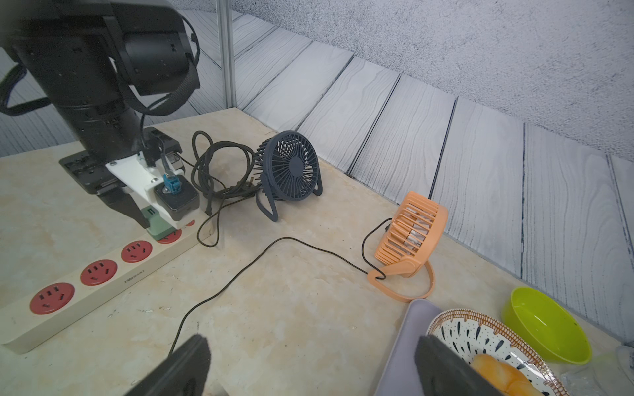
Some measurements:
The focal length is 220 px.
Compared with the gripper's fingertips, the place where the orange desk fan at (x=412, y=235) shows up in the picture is higher.
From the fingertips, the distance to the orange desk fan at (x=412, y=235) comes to 27.4 cm.
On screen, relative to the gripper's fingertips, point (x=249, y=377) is lower.
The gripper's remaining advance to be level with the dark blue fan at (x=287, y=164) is 34.3 cm.
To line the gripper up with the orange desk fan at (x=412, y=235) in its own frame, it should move 14.3 cm to the right and 8.8 cm down.
